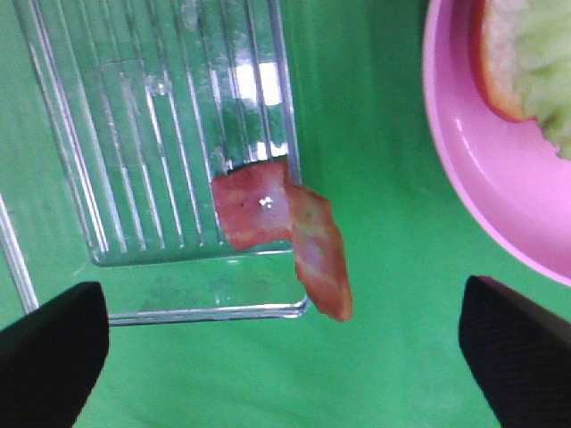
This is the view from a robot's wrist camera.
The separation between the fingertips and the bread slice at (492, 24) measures 5.4 inches.
